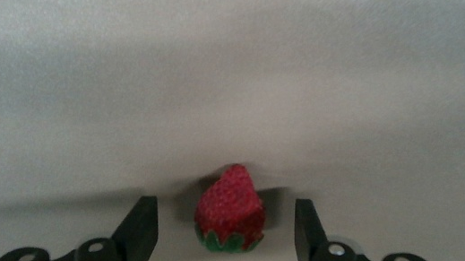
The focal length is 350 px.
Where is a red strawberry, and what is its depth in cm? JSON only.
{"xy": [229, 213], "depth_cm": 14.1}
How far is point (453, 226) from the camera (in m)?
0.169
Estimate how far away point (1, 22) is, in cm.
14.1
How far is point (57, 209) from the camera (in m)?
0.161
